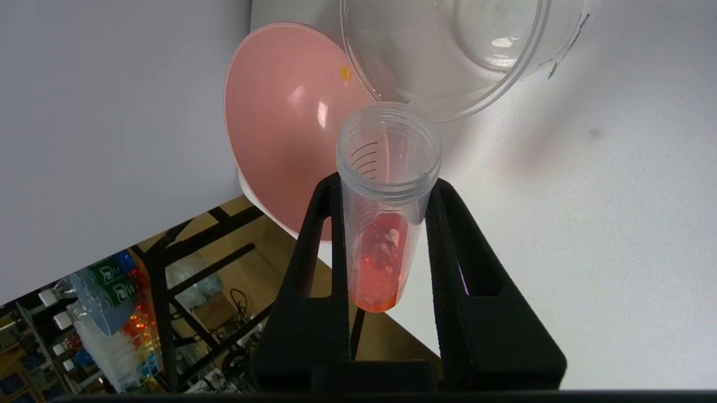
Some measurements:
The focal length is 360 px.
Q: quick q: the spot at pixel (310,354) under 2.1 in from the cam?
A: nope
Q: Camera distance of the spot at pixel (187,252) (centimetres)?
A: 94.8 cm
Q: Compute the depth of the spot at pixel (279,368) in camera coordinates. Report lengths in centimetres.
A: 6.6 cm
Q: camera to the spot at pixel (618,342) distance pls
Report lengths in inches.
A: 9.5 in
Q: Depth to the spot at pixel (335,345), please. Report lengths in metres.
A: 0.069 m
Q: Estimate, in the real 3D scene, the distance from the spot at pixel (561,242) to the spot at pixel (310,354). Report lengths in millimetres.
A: 224 mm
